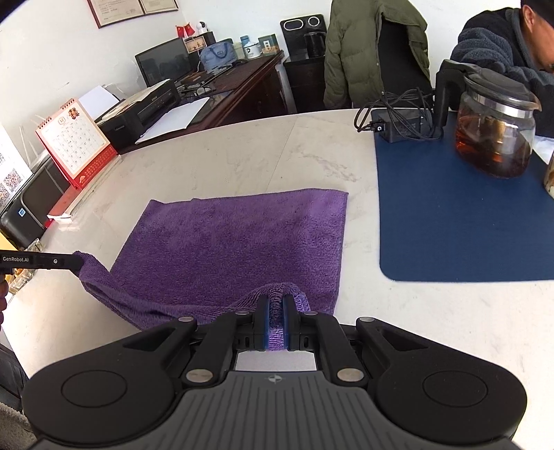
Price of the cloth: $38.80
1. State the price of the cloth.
The cloth costs $38.80.
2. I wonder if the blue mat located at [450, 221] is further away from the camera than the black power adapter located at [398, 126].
no
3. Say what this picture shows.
A black gripper is over a light-colored table where a purple cloth is spread out and partly lifted at one corner.
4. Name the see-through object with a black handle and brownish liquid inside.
A glass teapot or pitcher
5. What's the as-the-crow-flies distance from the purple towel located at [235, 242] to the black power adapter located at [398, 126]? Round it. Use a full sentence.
Measured in 3D, the distance from the purple towel located at [235, 242] to the black power adapter located at [398, 126] is 0.30 m.
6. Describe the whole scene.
A purple cloth lies on a pale tabletop, with one corner held up by a dark gripper arm at the left and another black gripper in the foreground. A dark blue mat with a glass pitcher is on the right, near a person in dark clothing. Behind the table are a wooden desk with assorted items, a red and white calendar and a green jacket draped over a chair.
